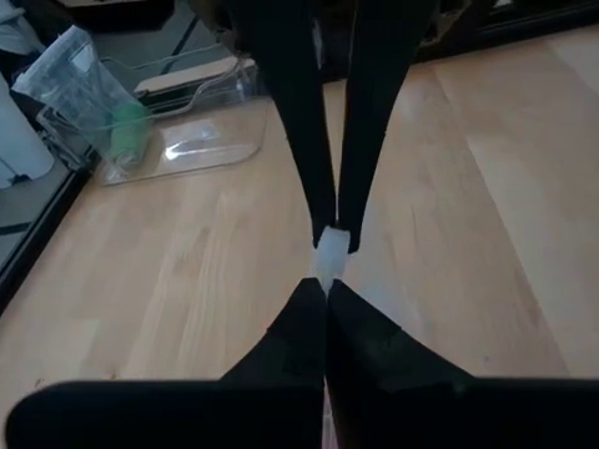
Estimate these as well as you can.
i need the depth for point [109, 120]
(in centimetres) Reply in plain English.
Point [109, 120] sits 51.4 centimetres from the camera.
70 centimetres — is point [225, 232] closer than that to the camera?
yes
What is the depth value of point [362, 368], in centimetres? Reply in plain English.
The distance from the camera to point [362, 368] is 6.6 centimetres.
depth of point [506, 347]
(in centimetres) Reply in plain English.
The camera sees point [506, 347] at a depth of 25.6 centimetres.
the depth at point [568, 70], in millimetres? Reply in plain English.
Looking through the camera, point [568, 70] is about 446 millimetres away.
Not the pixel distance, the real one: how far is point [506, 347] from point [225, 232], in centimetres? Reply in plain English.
The distance of point [506, 347] from point [225, 232] is about 25.5 centimetres.
